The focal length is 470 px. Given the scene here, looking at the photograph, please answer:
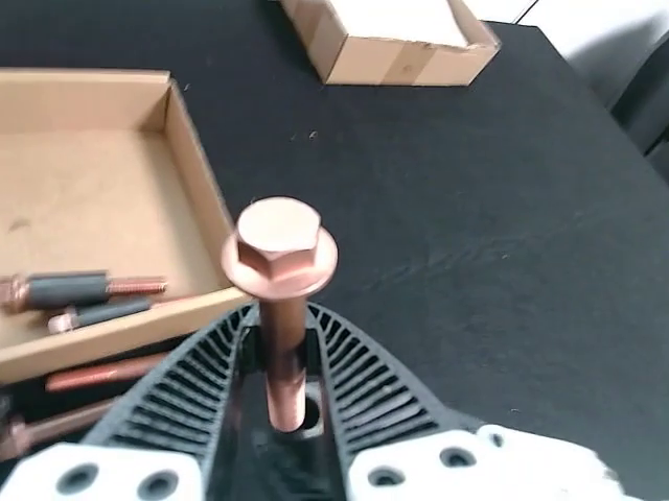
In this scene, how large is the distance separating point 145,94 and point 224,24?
0.180 meters

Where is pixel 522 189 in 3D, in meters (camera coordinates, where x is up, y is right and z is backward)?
(0.056, 0.177, -0.446)

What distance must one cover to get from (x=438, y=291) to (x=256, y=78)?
0.253m

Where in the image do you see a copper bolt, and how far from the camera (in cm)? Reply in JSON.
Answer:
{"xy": [279, 245], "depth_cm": 9.3}

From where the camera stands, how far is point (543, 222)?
42.2cm

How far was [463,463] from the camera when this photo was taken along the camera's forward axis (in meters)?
0.077

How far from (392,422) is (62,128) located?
331 mm

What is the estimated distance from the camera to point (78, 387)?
235mm

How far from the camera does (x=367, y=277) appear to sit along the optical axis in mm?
328

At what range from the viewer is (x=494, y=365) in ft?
1.026

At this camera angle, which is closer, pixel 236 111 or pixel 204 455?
pixel 204 455

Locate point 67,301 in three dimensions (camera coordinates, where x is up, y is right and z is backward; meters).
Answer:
(-0.028, -0.141, -0.250)

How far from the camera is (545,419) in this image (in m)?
0.299

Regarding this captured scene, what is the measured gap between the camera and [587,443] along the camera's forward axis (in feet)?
0.978

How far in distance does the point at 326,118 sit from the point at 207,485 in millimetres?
382

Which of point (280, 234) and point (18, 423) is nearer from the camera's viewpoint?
point (280, 234)

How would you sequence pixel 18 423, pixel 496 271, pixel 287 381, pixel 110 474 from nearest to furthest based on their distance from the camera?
pixel 110 474, pixel 287 381, pixel 18 423, pixel 496 271

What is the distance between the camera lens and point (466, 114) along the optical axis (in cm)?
50.5

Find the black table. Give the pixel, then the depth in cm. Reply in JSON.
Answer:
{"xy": [470, 209], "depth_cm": 40.4}
